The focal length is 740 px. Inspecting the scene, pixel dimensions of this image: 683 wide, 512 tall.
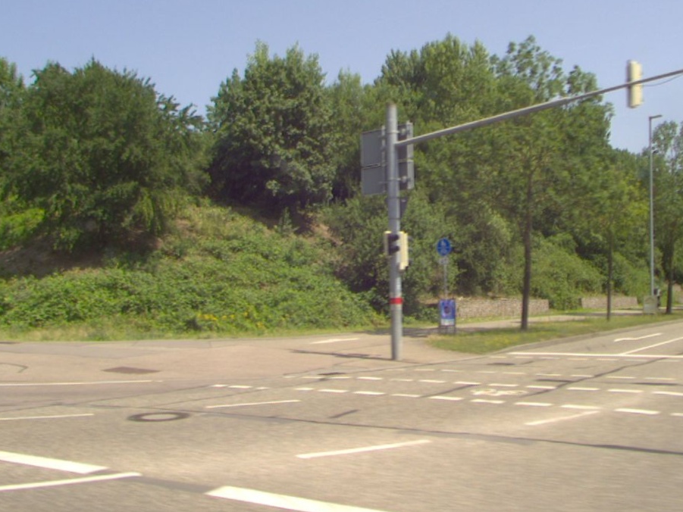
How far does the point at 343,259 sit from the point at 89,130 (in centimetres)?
1303

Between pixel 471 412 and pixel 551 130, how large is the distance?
53.7ft

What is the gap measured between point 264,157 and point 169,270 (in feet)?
37.7

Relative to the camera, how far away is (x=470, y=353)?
1999 cm

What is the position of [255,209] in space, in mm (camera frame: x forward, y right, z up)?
(41007, -4705, 2423)

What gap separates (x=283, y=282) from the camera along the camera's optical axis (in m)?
32.7

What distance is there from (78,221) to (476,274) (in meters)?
24.7

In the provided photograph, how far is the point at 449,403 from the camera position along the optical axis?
1045 cm

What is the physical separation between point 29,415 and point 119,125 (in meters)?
22.1

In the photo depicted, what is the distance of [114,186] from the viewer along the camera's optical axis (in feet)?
100.0

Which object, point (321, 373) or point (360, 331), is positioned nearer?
point (321, 373)

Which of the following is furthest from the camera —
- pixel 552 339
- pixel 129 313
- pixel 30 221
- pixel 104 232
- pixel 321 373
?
pixel 30 221

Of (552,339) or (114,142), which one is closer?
(552,339)

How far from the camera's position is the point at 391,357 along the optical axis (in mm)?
18979

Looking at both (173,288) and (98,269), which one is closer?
(173,288)

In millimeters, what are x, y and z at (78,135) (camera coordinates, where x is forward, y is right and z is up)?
(30083, -10449, 4596)

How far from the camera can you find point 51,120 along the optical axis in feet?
101

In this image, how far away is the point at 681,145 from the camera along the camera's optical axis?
140ft

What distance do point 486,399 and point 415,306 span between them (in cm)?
2428

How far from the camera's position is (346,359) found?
18.5m

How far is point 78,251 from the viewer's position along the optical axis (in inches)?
1261

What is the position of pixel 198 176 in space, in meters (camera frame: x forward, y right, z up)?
(38.81, -7.34, 3.91)

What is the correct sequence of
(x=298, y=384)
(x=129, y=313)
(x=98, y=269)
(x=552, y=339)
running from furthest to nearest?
(x=98, y=269)
(x=129, y=313)
(x=552, y=339)
(x=298, y=384)
